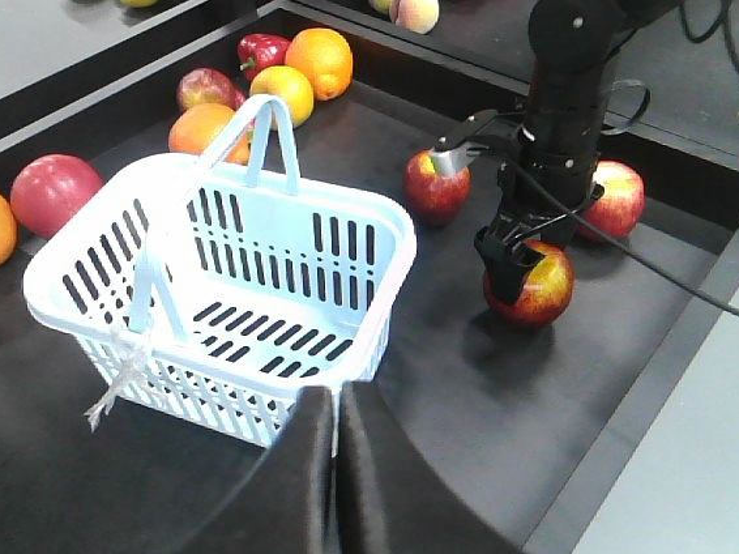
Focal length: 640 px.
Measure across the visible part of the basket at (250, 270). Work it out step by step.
Real size ~ 25.9 cm
Edge pixels: (98, 370), (370, 192)
Apparent size = sqrt((370 - 98)**2 + (370 - 192)**2) = 325 px
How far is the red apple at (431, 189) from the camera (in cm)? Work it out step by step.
Real size ~ 6.8 cm
Edge pixels: (403, 177), (463, 203)
Apparent size = sqrt((463 - 403)**2 + (203 - 177)**2) = 65 px
Distance = focal length * real size / apparent size = 640 * 6.8 / 65 = 67.0 cm
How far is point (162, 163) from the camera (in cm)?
57.4
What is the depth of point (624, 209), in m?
0.63
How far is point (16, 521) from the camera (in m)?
0.51
